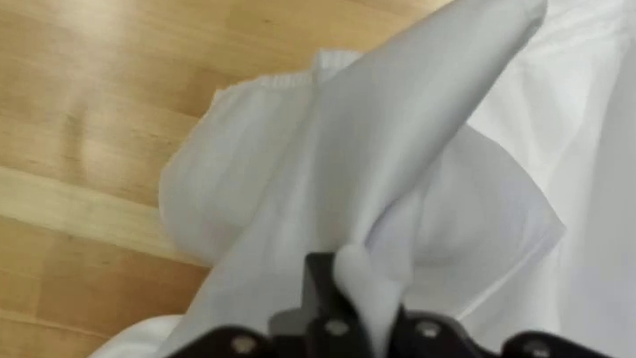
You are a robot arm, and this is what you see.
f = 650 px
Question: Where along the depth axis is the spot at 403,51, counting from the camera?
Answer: 188 mm

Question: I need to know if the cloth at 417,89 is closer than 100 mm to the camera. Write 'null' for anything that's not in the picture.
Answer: Nope

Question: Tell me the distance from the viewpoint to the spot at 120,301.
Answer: 348 mm

